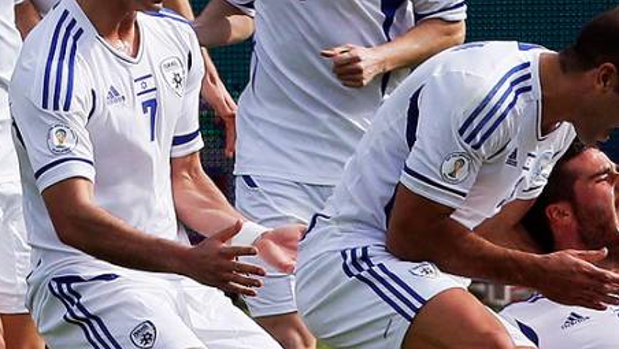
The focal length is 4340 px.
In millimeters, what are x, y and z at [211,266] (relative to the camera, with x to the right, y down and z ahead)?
(-251, 235, 11133)

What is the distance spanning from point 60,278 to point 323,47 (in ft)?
11.5

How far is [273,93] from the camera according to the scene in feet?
52.0

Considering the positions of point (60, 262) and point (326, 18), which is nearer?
point (60, 262)

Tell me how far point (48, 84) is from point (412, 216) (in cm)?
111

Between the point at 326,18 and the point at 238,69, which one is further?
the point at 238,69

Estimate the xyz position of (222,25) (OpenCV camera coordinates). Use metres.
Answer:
(-0.33, -0.56, 16.42)

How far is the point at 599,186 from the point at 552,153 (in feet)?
1.61

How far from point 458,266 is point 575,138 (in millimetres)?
792

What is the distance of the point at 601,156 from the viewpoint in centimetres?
1244

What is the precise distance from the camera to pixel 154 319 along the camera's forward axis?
11.8 metres

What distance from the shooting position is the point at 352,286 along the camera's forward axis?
38.8 ft

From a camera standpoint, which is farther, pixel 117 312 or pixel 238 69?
pixel 238 69

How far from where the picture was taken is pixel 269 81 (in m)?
15.9

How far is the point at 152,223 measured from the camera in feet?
41.1

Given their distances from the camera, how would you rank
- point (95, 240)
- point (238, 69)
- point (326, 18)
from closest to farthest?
point (95, 240)
point (326, 18)
point (238, 69)

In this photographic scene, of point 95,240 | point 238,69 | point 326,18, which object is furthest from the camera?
point 238,69

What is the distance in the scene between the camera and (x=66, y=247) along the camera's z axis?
12.2 m

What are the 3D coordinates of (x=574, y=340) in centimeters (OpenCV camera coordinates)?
(75, 47, 1233)

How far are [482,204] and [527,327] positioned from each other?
64cm

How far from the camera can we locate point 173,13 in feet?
44.2

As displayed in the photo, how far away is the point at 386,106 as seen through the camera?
12.2m

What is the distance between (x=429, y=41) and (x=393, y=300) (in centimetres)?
387
